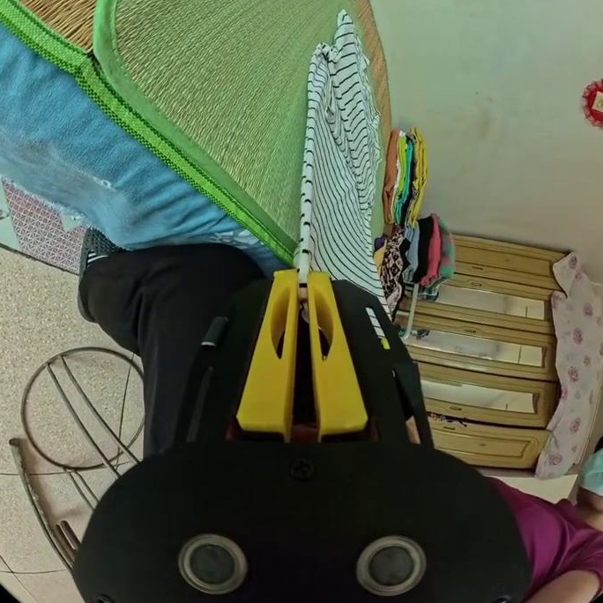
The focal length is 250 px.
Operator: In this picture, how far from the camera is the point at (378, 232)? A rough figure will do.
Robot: 1120 mm
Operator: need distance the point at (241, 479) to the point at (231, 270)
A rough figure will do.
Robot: 239 mm
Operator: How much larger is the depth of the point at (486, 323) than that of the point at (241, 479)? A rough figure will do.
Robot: 1647 mm
